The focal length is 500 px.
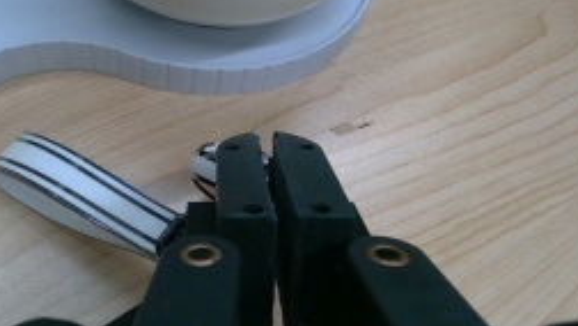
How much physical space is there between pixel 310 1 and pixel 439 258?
0.102 meters

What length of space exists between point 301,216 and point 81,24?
14.7 cm

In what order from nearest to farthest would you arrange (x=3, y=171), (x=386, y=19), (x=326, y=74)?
(x=3, y=171)
(x=326, y=74)
(x=386, y=19)

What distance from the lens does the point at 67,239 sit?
155 millimetres

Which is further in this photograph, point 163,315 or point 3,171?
point 3,171

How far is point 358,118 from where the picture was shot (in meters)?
0.213

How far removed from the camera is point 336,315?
0.276 ft

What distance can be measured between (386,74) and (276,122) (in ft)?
0.199

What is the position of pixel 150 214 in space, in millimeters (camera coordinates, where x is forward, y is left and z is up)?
(153, 44, -16)

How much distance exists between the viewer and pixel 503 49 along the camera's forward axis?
258mm

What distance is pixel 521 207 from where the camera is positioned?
8.26 inches

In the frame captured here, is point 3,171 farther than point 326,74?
No

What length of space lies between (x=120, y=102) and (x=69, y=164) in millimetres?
47

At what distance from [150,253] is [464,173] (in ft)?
0.427

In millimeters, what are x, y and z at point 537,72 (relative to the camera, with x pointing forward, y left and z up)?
(255, -117, 44)

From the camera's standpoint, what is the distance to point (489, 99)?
0.779 ft

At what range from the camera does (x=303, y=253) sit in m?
0.081

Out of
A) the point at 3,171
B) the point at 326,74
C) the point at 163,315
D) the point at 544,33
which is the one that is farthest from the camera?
the point at 544,33

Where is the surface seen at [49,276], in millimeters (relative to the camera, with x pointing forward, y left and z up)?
(148, 75, -36)

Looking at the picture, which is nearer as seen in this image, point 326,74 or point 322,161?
point 322,161

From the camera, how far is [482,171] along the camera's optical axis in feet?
0.704

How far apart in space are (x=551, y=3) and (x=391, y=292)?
27.5 cm

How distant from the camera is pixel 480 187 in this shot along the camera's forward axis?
0.210 m
